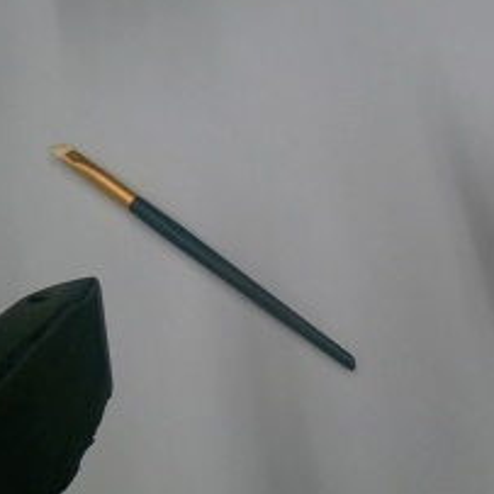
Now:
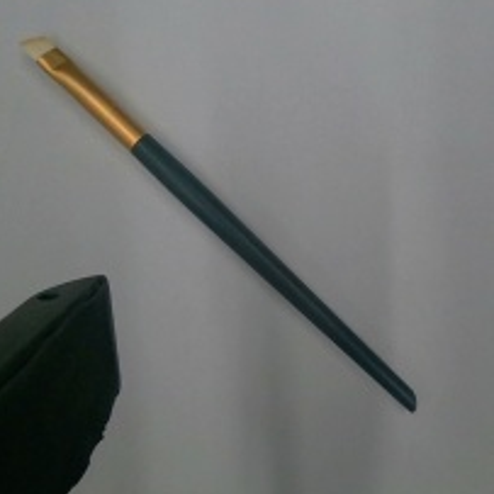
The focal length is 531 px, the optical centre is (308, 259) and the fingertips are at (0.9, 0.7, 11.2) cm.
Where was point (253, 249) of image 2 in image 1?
[221, 264]
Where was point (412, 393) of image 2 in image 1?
[351, 356]
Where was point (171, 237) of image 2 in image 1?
[158, 265]
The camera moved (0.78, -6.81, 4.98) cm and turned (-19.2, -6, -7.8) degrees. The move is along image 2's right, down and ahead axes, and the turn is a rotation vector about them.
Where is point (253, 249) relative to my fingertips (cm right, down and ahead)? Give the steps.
Match in image 1: (221, 264)
Lens distortion: small
With the camera's turn undone = (221, 264) rotated by (19.2, 6, 7.8) degrees = (287, 72)
Disparity in y = 72 - 249 = -177 px
Pixels from centre = 72 - 259 = -187 px
Depth = (focal length * move down - pixels from centre * move ahead) / disparity = (531 * (-6.81) - (-187) * 4.98) / (-177) = (-3616.11 - (-931.26)) / (-177) = -2684.85 / (-177) = 15.2 cm
Right of the camera = (x - centre x) * depth / focal length = (253 - 308) * 15.2 / 531 = -1.6 cm
Down from the camera = (y - centre y) * depth / focal length = (249 - 259) * 15.2 / 531 = -0.3 cm
From the fingertips = (right, down, depth) - fingertips = (-1.6, -0.3, 15.2) - (0.9, 0.7, 11.2) = (-2.5, -1.0, 4.0) cm
Between the fingers? no
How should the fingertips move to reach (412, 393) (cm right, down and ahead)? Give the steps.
Match in image 1: (351, 356)
Lens distortion: small
With the camera's turn undone = (351, 356) rotated by (19.2, 6, 7.8) degrees = (406, 186)
Disparity in y = 186 - 393 = -207 px
Pixels from centre = 186 - 259 = -73 px
Depth = (focal length * move down - pixels from centre * move ahead) / disparity = (531 * (-6.81) - (-73) * 4.98) / (-207) = (-3616.11 - (-363.54)) / (-207) = -3252.57 / (-207) = 15.7 cm
Right of the camera = (x - centre x) * depth / focal length = (412 - 308) * 15.7 / 531 = 3.1 cm
Down from the camera = (y - centre y) * depth / focal length = (393 - 259) * 15.7 / 531 = 4.0 cm
From the fingertips = (right, down, depth) - fingertips = (3.1, 4.0, 15.7) - (0.9, 0.7, 11.2) = (2.2, 3.3, 4.5) cm
Between the fingers? no
